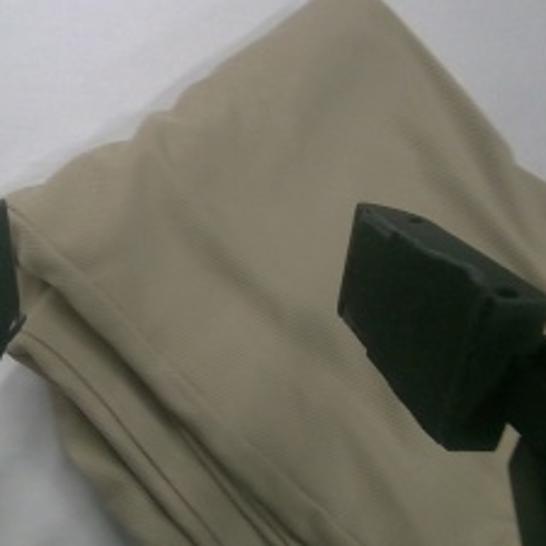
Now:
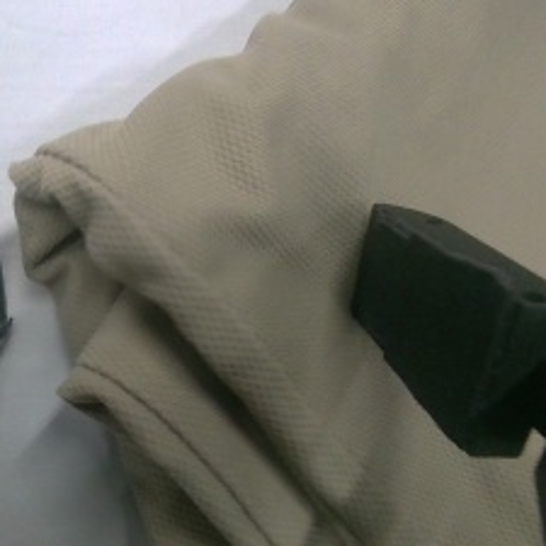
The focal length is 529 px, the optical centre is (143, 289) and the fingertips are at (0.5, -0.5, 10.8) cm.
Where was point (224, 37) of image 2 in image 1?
[124, 127]
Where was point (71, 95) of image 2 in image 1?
[25, 168]
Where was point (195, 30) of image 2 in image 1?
[107, 122]
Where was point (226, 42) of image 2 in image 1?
[129, 130]
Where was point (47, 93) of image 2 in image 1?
[9, 167]
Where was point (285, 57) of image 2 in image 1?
[152, 138]
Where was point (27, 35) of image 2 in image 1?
out of view
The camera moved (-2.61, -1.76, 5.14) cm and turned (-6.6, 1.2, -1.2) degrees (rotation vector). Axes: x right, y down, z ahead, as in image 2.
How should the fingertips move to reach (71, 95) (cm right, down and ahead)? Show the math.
Match in image 1: (25, 168)
Lens distortion: small
Corrected for the turn = (25, 168) rotated by (6.6, -1.2, 1.2) degrees = (12, 98)
Parallax in x = 12 - 71 = -59 px
Pixels from centre = 12 - 143 = -131 px
Depth = (focal length × move right - pixels from centre × move ahead) / parallax = (529 × (-2.61) - (-131) × 5.14) / (-59) = (-1380.69 - (-673.34)) / (-59) = -707.35 / (-59) = 12.0 cm
Right of the camera = (x - centre x) × depth / focal length = (71 - 143) × 12.0 / 529 = -1.6 cm
Down from the camera = (y - centre y) × depth / focal length = (95 - 289) × 12.0 / 529 = -4.4 cm
Offset = (right, down, depth) - fingertips = (-1.6, -4.4, 12.0) - (0.5, -0.5, 10.8) = (-2.1, -3.9, 1.2) cm
Is that point where the fingertips would close? no
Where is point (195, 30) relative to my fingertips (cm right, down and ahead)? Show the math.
Match in image 1: (107, 122)
Lens distortion: small
Corrected for the turn = (107, 122) rotated by (6.6, -1.2, 1.2) degrees = (98, 51)
Parallax in x = 98 - 195 = -97 px
Pixels from centre = 98 - 143 = -45 px
Depth = (focal length × move right - pixels from centre × move ahead) / parallax = (529 × (-2.61) - (-45) × 5.14) / (-97) = (-1380.69 - (-231.3)) / (-97) = -1149.39 / (-97) = 11.8 cm
Right of the camera = (x - centre x) × depth / focal length = (195 - 143) × 11.8 / 529 = 1.2 cm
Down from the camera = (y - centre y) × depth / focal length = (30 - 289) × 11.8 / 529 = -5.8 cm
Offset = (right, down, depth) - fingertips = (1.2, -5.8, 11.8) - (0.5, -0.5, 10.8) = (0.7, -5.3, 1.0) cm
Is that point where the fingertips would close? no
